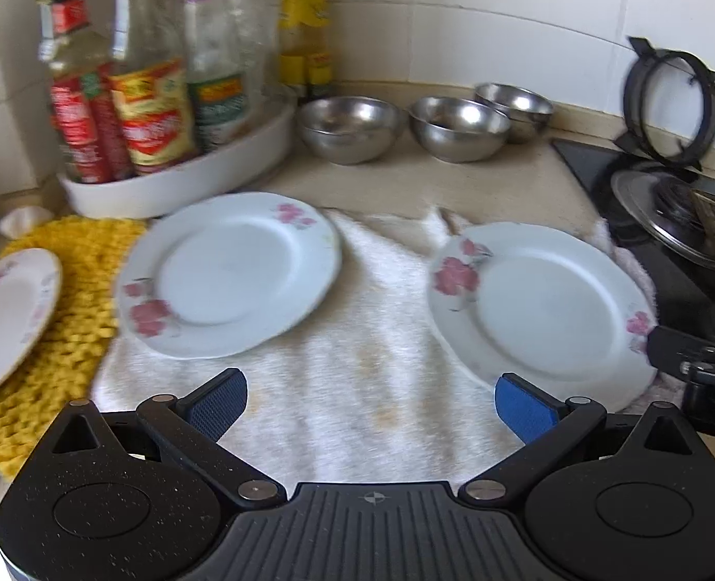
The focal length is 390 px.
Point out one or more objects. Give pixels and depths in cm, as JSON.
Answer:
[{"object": "yellow mat", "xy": [76, 299], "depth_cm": 25.2}, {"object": "white rack", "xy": [179, 179], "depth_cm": 30.7}, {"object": "white towel", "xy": [375, 350], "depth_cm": 23.5}]

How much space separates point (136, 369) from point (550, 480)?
23.9 centimetres

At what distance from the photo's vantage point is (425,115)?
0.411m

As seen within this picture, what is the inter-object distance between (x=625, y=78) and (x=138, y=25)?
625 millimetres

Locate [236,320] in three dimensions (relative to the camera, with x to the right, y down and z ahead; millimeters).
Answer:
(-80, 20, 246)

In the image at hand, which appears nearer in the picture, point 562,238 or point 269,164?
point 562,238

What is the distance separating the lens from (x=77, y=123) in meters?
0.246

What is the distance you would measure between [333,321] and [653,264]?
29.9cm

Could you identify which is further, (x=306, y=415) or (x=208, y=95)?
(x=208, y=95)

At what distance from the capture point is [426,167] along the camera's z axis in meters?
0.404

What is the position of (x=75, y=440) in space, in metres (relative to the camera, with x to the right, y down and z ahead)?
(-0.070, 0.037, 0.071)

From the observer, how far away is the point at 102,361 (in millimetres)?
220

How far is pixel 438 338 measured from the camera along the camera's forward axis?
220 millimetres

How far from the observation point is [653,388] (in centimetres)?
19.1

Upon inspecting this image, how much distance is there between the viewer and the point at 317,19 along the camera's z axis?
1.258 feet

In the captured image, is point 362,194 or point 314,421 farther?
point 362,194

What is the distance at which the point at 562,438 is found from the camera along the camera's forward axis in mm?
77

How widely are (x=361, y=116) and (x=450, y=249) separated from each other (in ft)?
0.744
